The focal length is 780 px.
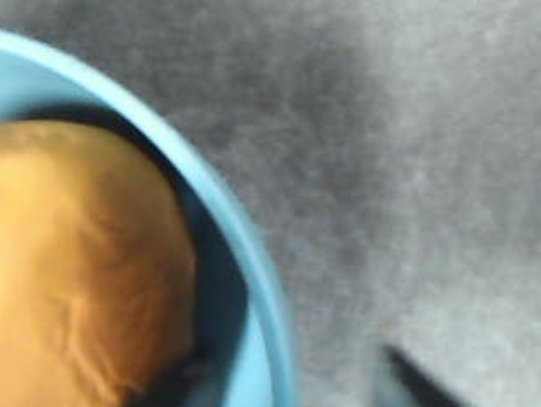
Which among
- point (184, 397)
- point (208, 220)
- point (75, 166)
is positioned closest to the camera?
point (184, 397)

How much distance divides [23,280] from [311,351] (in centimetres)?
6.8

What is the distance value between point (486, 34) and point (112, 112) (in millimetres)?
76

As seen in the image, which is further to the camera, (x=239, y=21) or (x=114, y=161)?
(x=239, y=21)

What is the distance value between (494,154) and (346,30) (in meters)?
0.040

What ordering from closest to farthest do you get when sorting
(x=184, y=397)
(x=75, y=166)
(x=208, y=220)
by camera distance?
(x=184, y=397)
(x=75, y=166)
(x=208, y=220)

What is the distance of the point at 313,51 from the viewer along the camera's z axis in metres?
0.167

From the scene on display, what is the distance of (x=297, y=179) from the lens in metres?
0.169

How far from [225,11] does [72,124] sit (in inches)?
1.91

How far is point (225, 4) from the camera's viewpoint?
17.2cm

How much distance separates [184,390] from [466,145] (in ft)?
0.270

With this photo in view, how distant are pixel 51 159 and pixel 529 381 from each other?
0.102 meters

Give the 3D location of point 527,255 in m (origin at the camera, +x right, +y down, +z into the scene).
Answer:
(0.052, 0.011, 0.157)

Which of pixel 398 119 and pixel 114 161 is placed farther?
pixel 398 119

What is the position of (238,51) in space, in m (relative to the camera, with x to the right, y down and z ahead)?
(-0.007, -0.033, 0.171)

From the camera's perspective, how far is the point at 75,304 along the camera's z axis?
0.415ft

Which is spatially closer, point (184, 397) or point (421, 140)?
point (184, 397)

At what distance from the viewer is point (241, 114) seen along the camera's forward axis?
0.171m

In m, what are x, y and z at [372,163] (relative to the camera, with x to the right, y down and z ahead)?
(0.021, -0.008, 0.165)

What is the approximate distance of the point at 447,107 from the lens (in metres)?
0.161

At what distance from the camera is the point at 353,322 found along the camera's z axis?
0.166 meters

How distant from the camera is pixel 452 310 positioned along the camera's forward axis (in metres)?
0.161

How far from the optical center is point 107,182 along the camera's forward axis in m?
0.135
